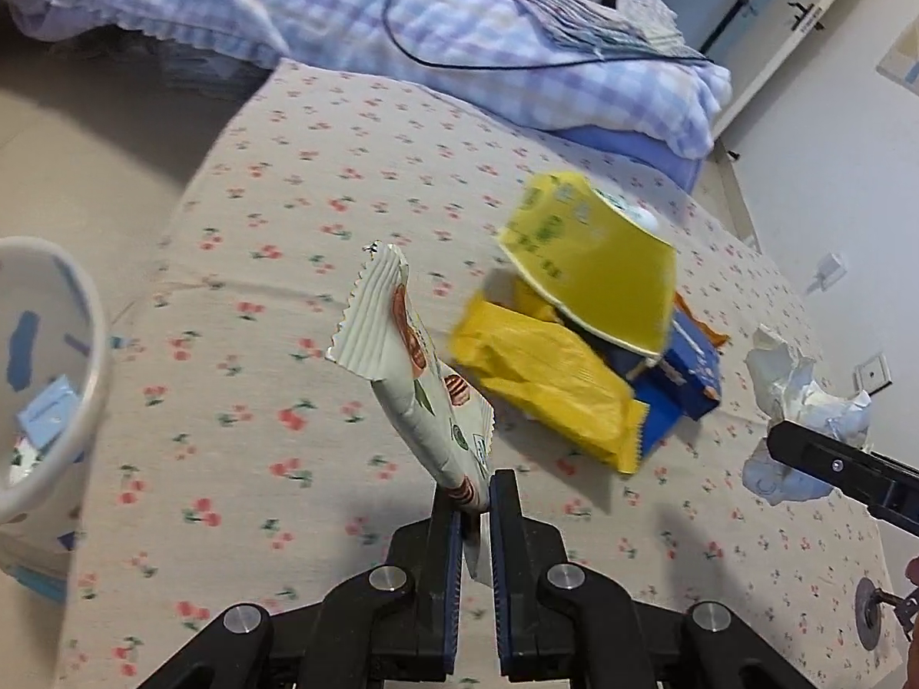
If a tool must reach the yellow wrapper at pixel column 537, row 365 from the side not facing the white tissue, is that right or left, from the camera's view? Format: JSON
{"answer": "left"}
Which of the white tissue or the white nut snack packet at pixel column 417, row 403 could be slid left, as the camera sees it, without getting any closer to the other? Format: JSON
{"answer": "the white nut snack packet"}
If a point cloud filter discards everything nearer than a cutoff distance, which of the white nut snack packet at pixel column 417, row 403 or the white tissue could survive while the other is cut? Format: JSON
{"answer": "the white tissue"}
